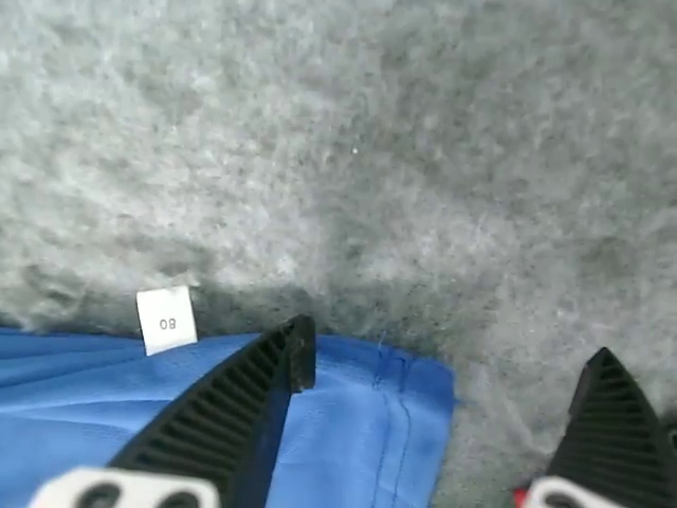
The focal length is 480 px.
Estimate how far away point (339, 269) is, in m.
0.128
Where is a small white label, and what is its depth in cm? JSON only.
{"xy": [167, 321], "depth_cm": 13.7}
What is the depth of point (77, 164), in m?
0.115
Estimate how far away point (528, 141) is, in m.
0.109
